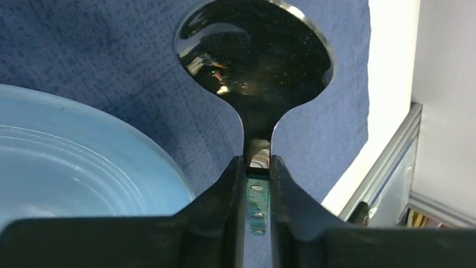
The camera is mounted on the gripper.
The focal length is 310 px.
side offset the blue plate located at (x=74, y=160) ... Left 6.9cm.
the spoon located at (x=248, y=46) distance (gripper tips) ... 6.1cm.
